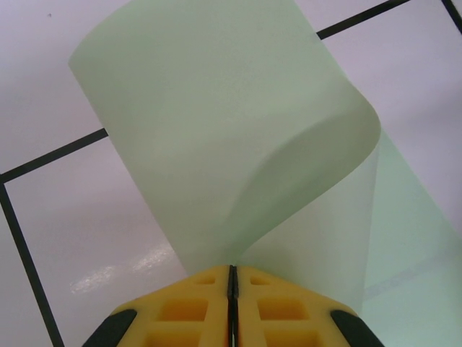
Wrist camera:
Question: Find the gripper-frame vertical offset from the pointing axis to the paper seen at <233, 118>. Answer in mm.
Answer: 41 mm up

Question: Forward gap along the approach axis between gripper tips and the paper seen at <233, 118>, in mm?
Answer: 45 mm

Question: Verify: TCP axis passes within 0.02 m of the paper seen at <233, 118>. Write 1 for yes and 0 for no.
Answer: 0

